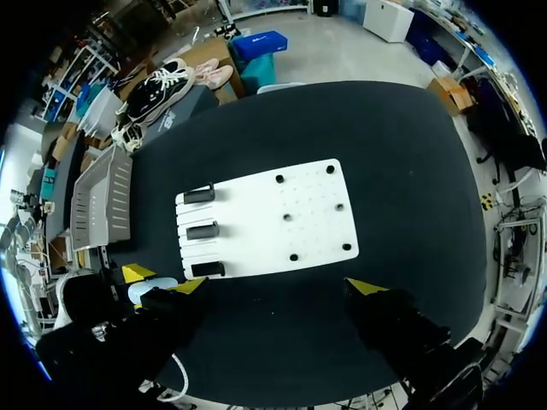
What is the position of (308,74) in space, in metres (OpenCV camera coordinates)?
(0.259, -1.142, 1.131)

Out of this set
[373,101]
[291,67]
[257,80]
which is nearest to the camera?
[373,101]

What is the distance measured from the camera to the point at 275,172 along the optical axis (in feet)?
0.926

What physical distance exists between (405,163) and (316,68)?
1.443m

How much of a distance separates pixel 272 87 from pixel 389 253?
1.083 meters

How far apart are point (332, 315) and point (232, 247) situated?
0.658ft

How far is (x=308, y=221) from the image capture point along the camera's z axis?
267 millimetres

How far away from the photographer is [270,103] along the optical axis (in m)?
0.309

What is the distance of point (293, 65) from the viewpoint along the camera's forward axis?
1.164 m

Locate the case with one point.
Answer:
(145, 288)

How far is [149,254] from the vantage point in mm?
311

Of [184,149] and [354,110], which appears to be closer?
[354,110]

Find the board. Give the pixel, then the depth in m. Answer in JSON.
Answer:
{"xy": [266, 219], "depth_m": 0.276}

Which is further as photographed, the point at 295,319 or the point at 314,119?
the point at 314,119

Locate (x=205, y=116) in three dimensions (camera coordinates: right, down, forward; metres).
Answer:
(-0.156, -0.213, 0.328)

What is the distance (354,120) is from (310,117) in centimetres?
8.3

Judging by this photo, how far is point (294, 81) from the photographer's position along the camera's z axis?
1.131m

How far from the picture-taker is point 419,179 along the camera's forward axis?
0.831 ft

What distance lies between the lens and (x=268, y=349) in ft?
0.849
